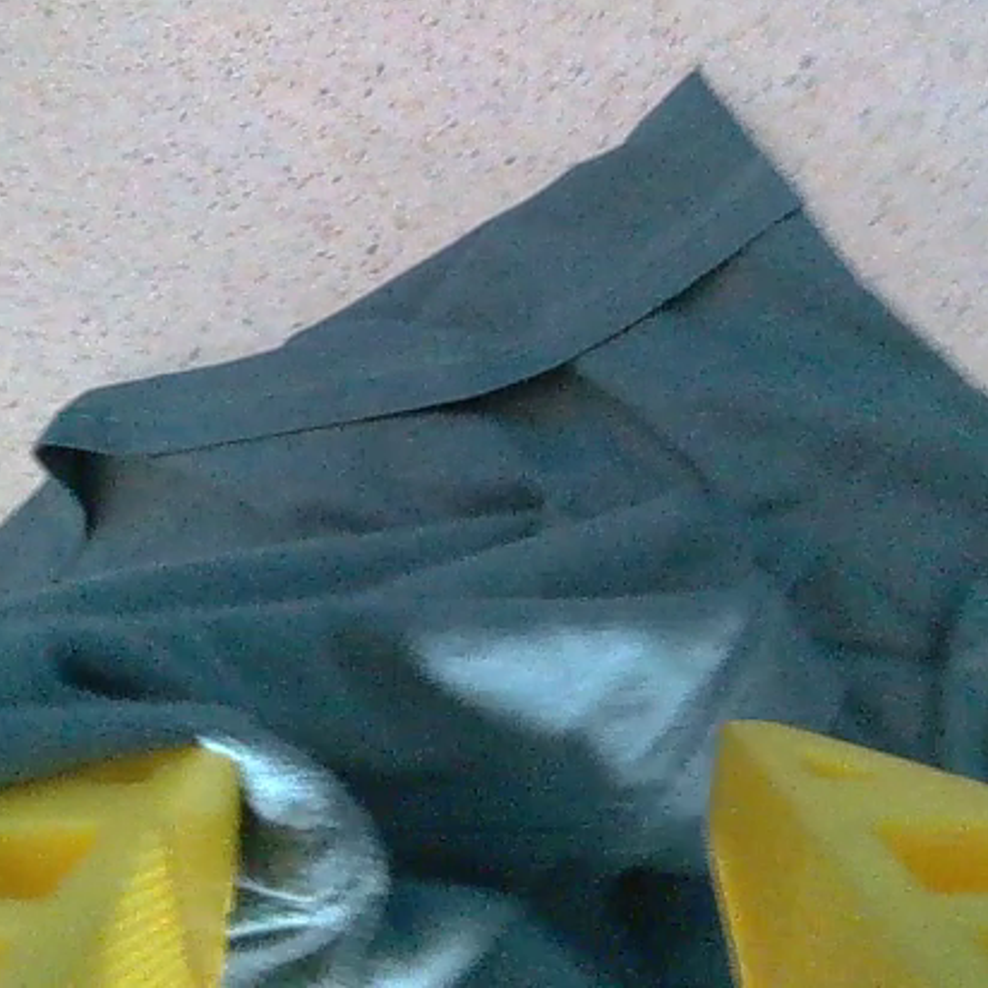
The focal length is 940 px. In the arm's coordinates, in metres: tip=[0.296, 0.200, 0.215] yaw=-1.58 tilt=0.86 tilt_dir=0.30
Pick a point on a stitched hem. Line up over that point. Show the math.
Stitched hem: at (461, 353)
Going straight down, the gripper lands at: (707, 763)
Error right in the image: about -0.065 m
Error up in the image: about 0.128 m
Image right, in the arm's axes = (cos(yaw), sin(yaw)) = (cos(-1.58), sin(-1.58)) = (-0.009, -1.000)
Image up, in the arm's axes = (-sin(yaw), cos(yaw)) = (1.000, -0.009)
Move = error right * image right + error up * image up = -0.065 * (-0.009, -1.000) + 0.128 * (1.000, -0.009) = (0.129, 0.064) m
Goal = tip + move = (0.296, 0.200) + (0.129, 0.064) = (0.425, 0.264) m
Length of the move = sqrt(0.129^2 + 0.064^2) = 0.144 m
Already lined up (within 0.02 m)? 0.144 >= 0.02, so no
